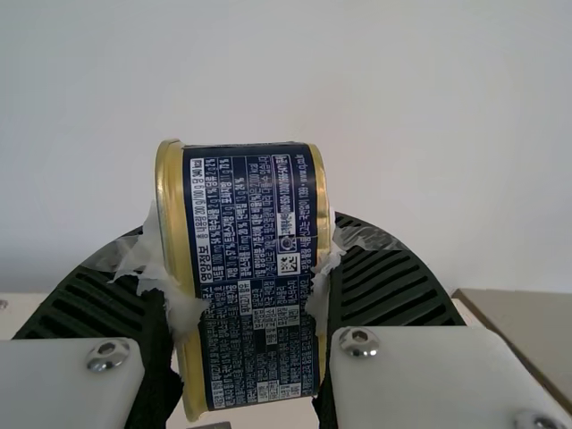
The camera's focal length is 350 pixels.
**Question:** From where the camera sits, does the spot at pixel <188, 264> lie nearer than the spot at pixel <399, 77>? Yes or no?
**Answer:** Yes

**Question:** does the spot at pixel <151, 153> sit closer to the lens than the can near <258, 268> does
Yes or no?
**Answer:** No

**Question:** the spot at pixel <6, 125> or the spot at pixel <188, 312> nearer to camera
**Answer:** The spot at pixel <188, 312>

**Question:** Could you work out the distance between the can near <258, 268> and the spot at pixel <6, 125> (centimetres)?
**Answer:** Around 41.2 cm

